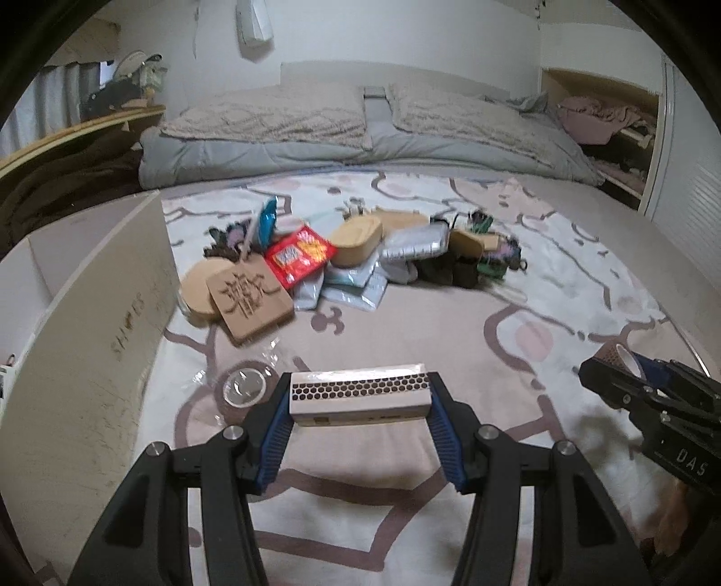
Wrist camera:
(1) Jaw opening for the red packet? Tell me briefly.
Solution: Roughly 6 centimeters.
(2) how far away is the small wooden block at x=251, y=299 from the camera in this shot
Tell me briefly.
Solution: 24 centimeters, roughly.
